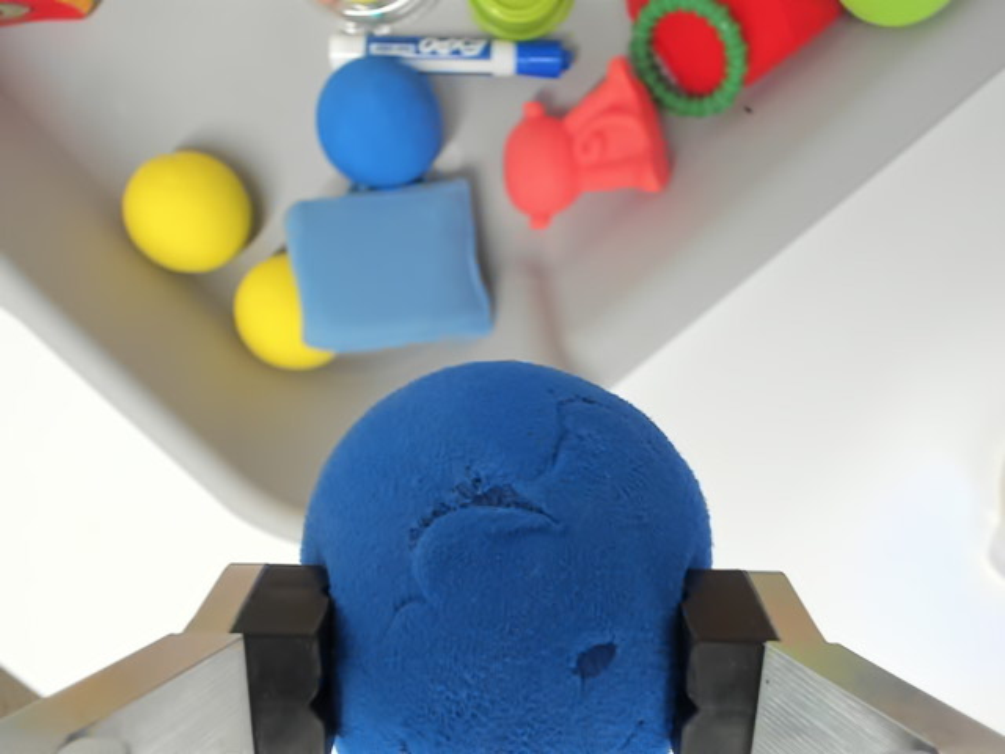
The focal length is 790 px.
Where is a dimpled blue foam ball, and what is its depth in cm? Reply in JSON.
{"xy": [507, 530], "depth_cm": 10.2}
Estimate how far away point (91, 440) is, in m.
0.491
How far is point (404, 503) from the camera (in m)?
0.105
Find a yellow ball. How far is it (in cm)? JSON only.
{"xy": [186, 204], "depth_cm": 39.2}
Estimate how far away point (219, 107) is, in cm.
42.9
